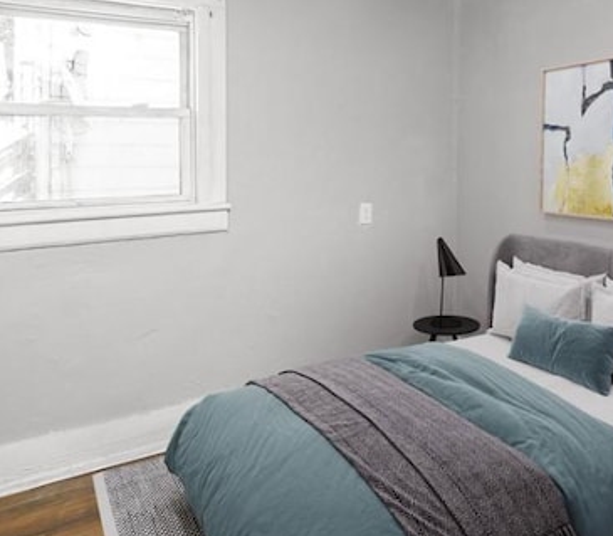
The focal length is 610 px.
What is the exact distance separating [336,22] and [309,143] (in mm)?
683

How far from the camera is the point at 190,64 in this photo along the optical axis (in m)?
3.14

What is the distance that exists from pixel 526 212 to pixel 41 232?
2630 millimetres

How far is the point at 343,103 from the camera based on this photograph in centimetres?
361

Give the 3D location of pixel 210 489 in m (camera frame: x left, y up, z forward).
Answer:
(0.33, -0.76, 1.99)

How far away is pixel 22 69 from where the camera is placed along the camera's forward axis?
2763 millimetres

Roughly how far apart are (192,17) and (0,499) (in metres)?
2.46

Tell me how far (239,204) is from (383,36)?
4.49 ft

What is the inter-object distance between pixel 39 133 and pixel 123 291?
0.81 m

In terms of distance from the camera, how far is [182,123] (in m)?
3.16

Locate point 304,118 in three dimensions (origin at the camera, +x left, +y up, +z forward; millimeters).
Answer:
(15, 818, 3475)

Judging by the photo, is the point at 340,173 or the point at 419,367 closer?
the point at 419,367

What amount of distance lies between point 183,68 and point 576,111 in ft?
6.64

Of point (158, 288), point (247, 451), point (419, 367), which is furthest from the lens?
point (158, 288)

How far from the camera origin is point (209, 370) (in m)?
3.25

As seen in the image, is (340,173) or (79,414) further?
(340,173)

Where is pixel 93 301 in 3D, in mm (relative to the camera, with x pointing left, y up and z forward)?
(1030, -166, 2882)

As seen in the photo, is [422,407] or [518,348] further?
[518,348]

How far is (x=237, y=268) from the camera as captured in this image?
3.29 metres

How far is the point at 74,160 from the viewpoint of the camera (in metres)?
2.91

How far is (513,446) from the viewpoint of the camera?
1.94 meters

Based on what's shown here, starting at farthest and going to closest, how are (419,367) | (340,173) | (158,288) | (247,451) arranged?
1. (340,173)
2. (158,288)
3. (419,367)
4. (247,451)

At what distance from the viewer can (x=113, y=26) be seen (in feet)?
9.76
